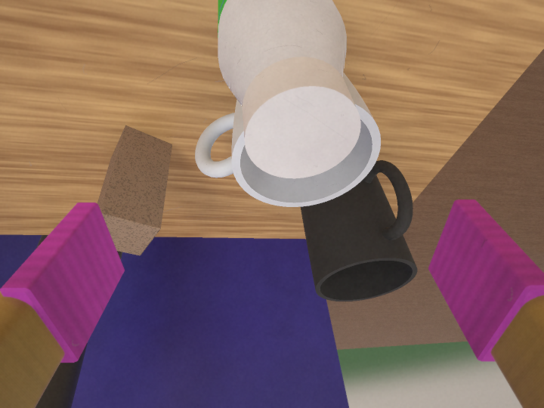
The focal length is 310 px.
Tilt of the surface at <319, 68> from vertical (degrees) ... 0
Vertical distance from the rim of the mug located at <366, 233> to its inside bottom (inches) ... 3.7
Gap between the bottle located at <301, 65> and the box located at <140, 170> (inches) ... 4.5
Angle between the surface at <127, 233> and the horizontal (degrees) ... 0
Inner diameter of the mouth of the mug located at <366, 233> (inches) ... 2.9
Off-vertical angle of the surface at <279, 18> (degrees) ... 18
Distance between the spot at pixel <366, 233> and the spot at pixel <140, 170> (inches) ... 6.6
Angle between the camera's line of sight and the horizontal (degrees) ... 38
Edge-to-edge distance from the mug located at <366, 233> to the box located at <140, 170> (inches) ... 4.7
